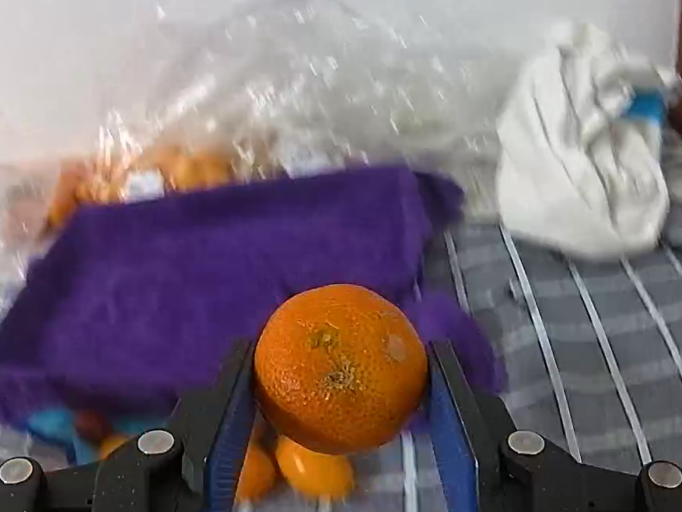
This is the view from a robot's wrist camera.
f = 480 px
**The oval orange fruit at column 337, row 358 doesn't move. Which way, right or left, does the purple towel at column 134, row 305 need to travel in the image to reach it?**
right

**Judging by the photo, is the white cloth at column 579, row 179 more to the left or more to the right than the oval orange fruit at column 337, row 358?**
right

**If the fingers spread to 0.062 meters, is the oval orange fruit at column 337, row 358 narrow enough for them? (yes/no)**
yes

**Would carrying the purple towel at column 134, row 305 to the oval orange fruit at column 337, row 358 move it farther from the camera or closer to the camera?**
closer

**With respect to the camera, is the white cloth at column 579, row 179 moved farther or closer when it's brought to the oval orange fruit at column 337, row 358?**
closer

**Should the oval orange fruit at column 337, row 358 go down or up in the frame in order to reach the white cloth at column 579, row 179?**
up

**Going by the picture alone, is the white cloth at column 579, row 179 up or down from the purple towel at column 134, row 305? One word.**
up

